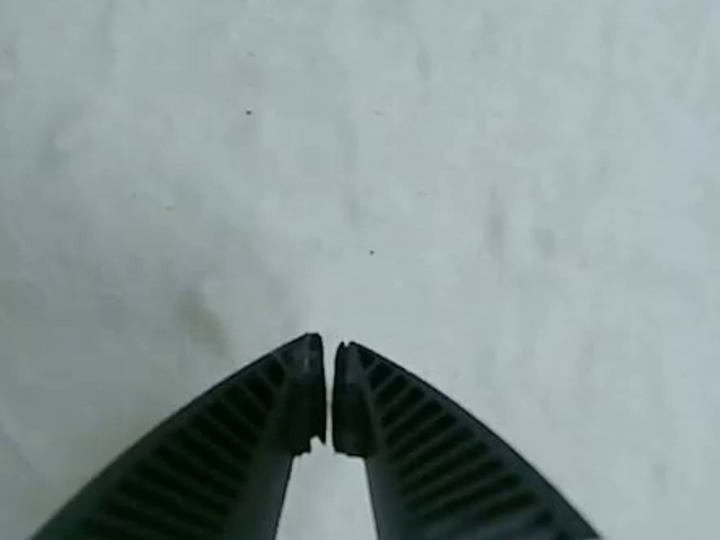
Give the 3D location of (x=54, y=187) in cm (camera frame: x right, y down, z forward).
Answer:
(-6.4, -1.7, 15.3)

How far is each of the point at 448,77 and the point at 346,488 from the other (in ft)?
0.319

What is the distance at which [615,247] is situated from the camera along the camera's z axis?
180 mm

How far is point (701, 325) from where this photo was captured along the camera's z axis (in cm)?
18.3

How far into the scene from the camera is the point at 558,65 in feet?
0.594

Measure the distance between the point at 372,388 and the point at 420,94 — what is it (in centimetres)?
8.3

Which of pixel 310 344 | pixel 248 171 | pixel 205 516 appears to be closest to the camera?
pixel 205 516

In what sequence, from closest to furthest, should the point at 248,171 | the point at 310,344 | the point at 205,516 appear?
the point at 205,516
the point at 310,344
the point at 248,171

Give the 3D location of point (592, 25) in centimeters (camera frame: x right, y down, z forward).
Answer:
(5.8, -6.1, 18.4)

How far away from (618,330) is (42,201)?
0.133 meters

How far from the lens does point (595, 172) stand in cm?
18.1

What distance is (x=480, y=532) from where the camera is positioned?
0.087 m

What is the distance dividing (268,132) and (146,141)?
2.6 centimetres

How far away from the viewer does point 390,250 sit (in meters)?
0.167

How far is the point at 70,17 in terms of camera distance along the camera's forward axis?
0.515ft

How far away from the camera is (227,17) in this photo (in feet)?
0.539

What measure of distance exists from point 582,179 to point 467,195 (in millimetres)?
30

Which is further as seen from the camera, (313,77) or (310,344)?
(313,77)

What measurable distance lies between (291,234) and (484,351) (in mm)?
52

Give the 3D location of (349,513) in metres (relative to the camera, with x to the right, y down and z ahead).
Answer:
(-0.002, 0.052, 0.161)

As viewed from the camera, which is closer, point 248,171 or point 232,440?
point 232,440

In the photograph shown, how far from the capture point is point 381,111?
170 millimetres

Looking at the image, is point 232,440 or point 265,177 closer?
point 232,440
